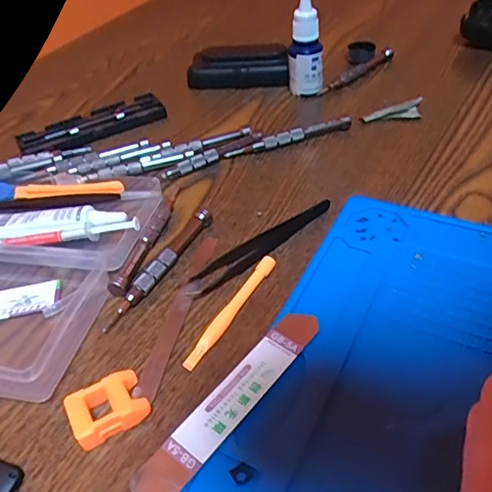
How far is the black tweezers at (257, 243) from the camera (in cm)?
31.5
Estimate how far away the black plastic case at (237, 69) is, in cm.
47.8
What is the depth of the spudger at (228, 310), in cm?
27.7
